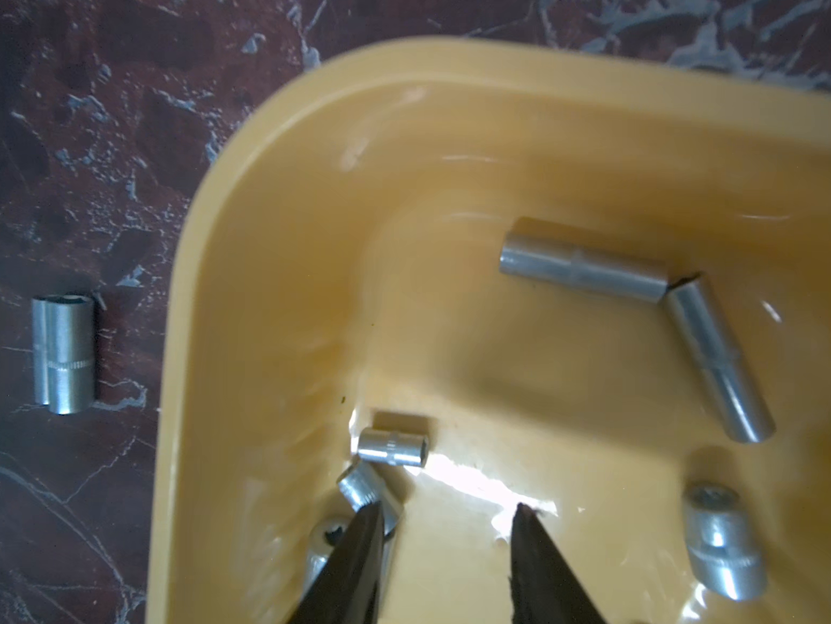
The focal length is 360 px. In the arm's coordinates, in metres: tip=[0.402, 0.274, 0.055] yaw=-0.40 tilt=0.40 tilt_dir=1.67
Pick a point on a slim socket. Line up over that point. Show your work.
Slim socket: pixel (549, 260)
Where the gripper would land: (464, 456)
Offset right in the image ≈ 0.025 m
Offset up in the image ≈ 0.064 m
Image right, in the arm's axes = (cos(yaw), sin(yaw)) = (cos(-0.40), sin(-0.40)) = (0.921, -0.389)
Image up, in the arm's axes = (-sin(yaw), cos(yaw)) = (0.389, 0.921)
Move = offset right × image right + offset up × image up = 0.025 × (0.921, -0.389) + 0.064 × (0.389, 0.921) = (0.048, 0.049) m
Target = tip + move = (0.402, 0.274) + (0.048, 0.049) = (0.450, 0.323) m
Length of the move = √(0.048² + 0.049²) = 0.069 m
Already lined up (within 0.02 m)? 0.069 ≥ 0.02, so no
